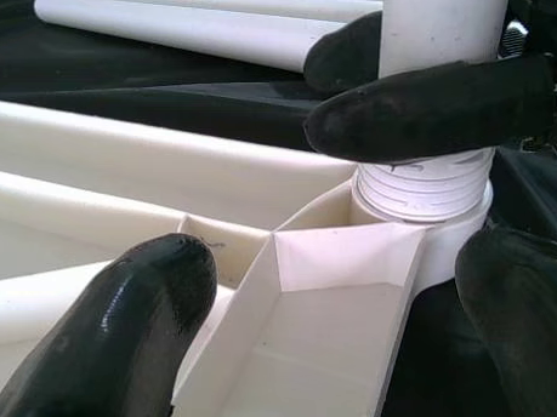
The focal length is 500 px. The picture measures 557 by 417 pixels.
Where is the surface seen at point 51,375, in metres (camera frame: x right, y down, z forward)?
(-0.027, 0.020, 0.058)

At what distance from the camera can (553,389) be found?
0.066 metres

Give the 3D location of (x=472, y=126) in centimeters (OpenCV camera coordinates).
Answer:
(5.3, -2.2, 13.4)

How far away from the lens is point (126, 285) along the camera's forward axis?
7.2cm

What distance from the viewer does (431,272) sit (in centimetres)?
20.8

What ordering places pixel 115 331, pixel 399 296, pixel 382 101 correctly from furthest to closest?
pixel 399 296
pixel 382 101
pixel 115 331

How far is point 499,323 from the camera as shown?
8.2 centimetres

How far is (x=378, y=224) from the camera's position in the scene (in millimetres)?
194

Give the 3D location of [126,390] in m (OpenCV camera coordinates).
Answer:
(-0.019, 0.023, 0.061)

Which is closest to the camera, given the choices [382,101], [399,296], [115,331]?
[115,331]

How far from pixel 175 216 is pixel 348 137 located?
3.38 inches

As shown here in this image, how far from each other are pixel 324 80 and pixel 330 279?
0.273 ft

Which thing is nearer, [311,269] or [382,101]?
[382,101]

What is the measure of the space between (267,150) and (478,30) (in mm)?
117

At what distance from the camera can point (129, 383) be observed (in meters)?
0.062

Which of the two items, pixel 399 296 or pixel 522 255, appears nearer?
pixel 522 255

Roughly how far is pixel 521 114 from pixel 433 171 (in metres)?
0.053

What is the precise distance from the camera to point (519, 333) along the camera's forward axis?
75 millimetres

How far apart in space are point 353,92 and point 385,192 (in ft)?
0.209

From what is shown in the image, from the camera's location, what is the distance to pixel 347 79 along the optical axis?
0.205 metres

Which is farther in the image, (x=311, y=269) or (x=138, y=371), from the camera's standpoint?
(x=311, y=269)

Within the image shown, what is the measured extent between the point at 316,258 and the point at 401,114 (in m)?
0.082

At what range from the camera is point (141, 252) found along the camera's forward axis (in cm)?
8.5
